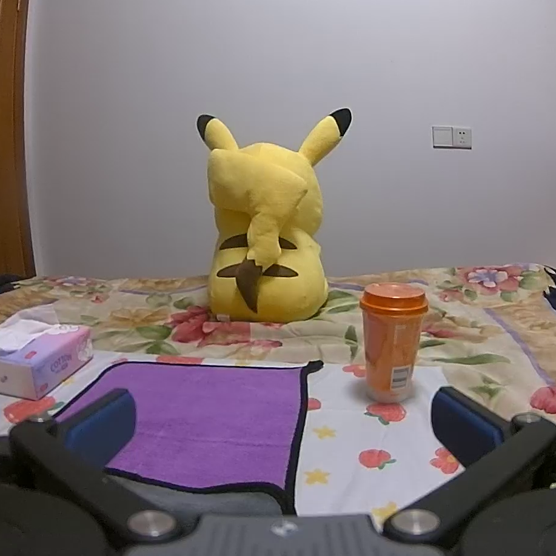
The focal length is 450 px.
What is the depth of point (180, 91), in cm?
176.4
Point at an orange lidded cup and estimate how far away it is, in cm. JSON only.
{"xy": [391, 341], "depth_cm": 50.0}
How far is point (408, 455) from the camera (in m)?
0.41
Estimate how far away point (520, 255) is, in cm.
178.2
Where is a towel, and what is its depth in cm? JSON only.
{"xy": [211, 416], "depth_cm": 49.3}
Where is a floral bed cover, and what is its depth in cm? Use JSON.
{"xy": [496, 325], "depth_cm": 80.5}
